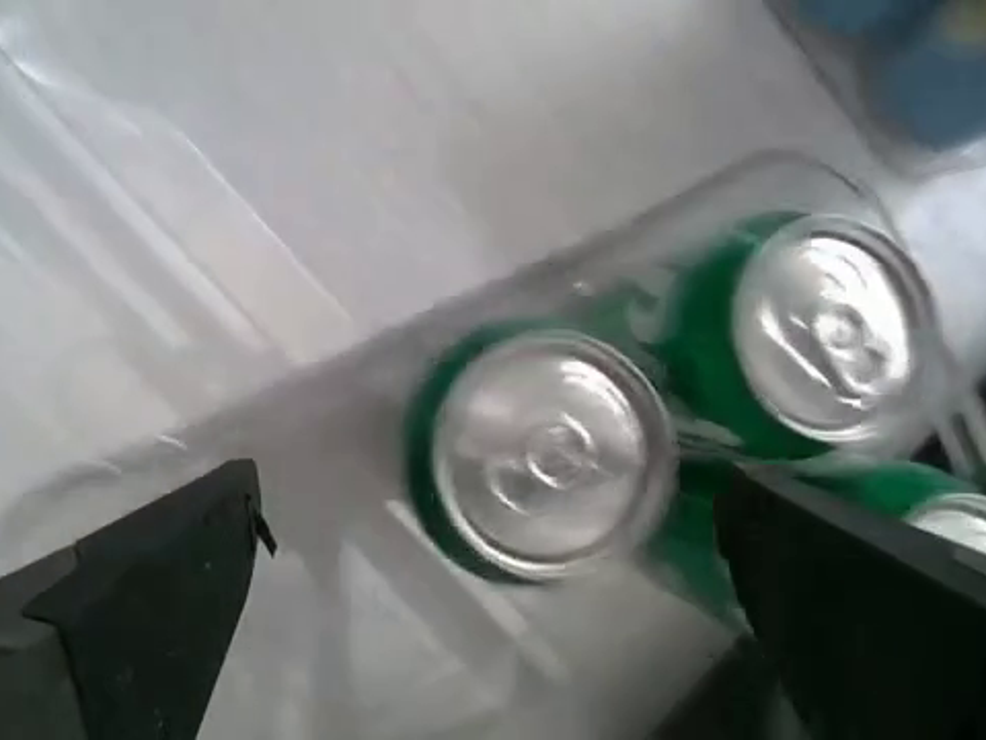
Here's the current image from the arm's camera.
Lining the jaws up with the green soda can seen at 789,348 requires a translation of 7.6 centimetres to the right and 0.5 centimetres up.
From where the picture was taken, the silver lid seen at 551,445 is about 15.1 centimetres away.
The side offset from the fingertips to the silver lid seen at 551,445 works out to 1.7 centimetres to the right.
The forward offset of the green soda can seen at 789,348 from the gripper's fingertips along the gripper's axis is 5.7 centimetres.
